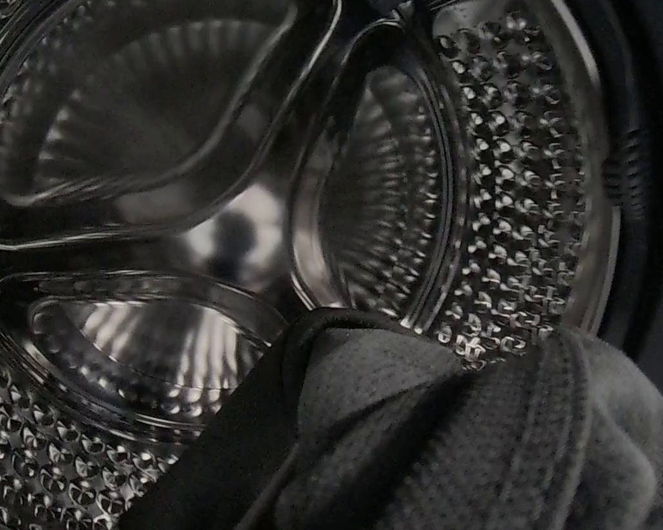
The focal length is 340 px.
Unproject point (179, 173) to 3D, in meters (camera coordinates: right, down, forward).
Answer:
(-0.113, -0.067, 0.233)

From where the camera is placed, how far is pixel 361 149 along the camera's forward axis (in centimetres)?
30.2

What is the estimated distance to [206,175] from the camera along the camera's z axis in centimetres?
23.7

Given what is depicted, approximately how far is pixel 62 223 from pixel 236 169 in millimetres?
147

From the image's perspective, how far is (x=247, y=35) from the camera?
0.237 m

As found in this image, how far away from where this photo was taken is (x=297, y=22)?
243mm

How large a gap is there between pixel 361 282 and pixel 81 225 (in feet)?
0.854

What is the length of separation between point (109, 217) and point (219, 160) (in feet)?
0.308

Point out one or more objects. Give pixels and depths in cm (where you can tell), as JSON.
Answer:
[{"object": "steel drum", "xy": [151, 146], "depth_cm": 22.8}, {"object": "bunched black garment", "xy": [478, 510]}]

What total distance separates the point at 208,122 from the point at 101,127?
8.4 centimetres

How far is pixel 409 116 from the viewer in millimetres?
309

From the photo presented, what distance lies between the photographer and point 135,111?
0.725 ft

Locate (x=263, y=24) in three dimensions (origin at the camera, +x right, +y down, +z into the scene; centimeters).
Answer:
(-5.8, -19.8, 23.8)

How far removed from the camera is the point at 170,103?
0.751 feet

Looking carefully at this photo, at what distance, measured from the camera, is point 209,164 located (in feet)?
0.777
